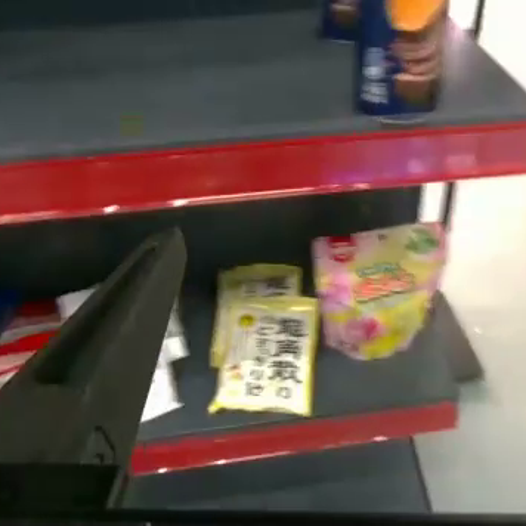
* **distance from the pink-and-green packet at x=376, y=290 to the yellow packet at x=262, y=356:** 19.0 centimetres
* **object width the pink-and-green packet at x=376, y=290:** 16.1 centimetres
